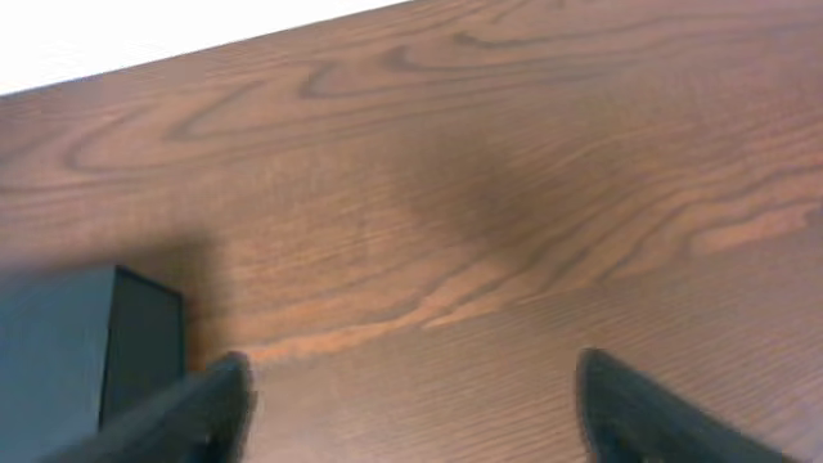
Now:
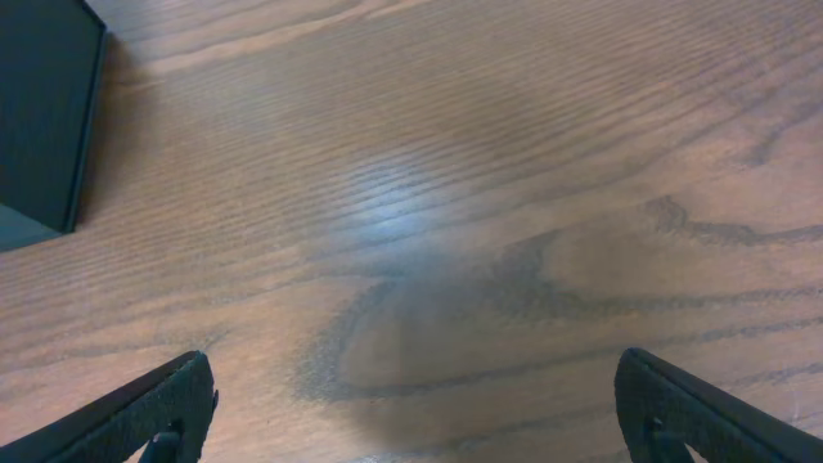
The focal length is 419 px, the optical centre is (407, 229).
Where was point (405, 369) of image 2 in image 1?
out of view
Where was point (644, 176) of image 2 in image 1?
out of view
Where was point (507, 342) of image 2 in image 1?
out of view
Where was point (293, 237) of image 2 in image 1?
out of view
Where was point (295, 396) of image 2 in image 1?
out of view
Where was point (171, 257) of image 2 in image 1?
out of view
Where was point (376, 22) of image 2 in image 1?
[430, 337]
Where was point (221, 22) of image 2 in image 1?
[293, 311]
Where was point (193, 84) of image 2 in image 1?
[274, 385]
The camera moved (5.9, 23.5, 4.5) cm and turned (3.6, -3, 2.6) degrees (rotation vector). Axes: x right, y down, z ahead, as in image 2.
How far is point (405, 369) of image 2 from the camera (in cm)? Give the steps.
In image 1: out of view, so can't triangulate
Estimated depth ≈ 17.4 cm
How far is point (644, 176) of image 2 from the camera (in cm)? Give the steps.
In image 1: out of view, so can't triangulate
Estimated depth ≈ 19.7 cm
